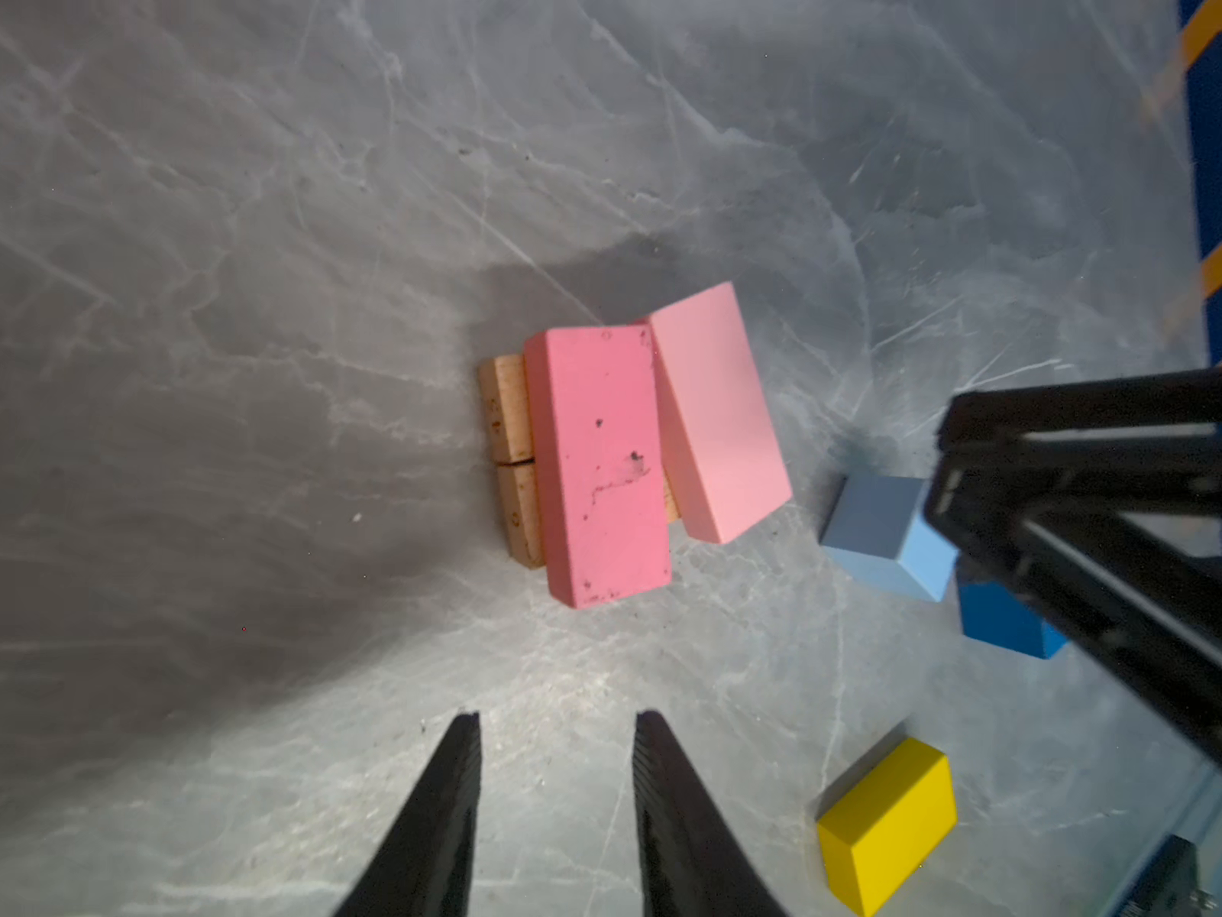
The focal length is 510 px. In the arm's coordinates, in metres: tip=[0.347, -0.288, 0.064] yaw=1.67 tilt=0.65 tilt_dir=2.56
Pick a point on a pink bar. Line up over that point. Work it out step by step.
Pink bar: pixel (589, 367)
Where the gripper would land: (475, 658)
Error right in the picture: about 0.018 m
Error up in the picture: about 0.070 m
Picture right, in the arm's axes = (cos(yaw), sin(yaw)) = (cos(1.67), sin(1.67)) = (-0.099, 0.995)
Picture up, in the arm's axes = (-sin(yaw), cos(yaw)) = (-0.995, -0.099)
Move = error right * picture right + error up * picture up = 0.018 * (-0.099, 0.995) + 0.070 * (-0.995, -0.099) = (-0.071, 0.011) m
Target = tip + move = (0.347, -0.288) + (-0.071, 0.011) = (0.276, -0.277) m
Distance to move = sqrt((-0.071)^2 + 0.011^2) = 0.072 m
Lined up before moving (within 0.02 m)? 0.072 >= 0.02, so no
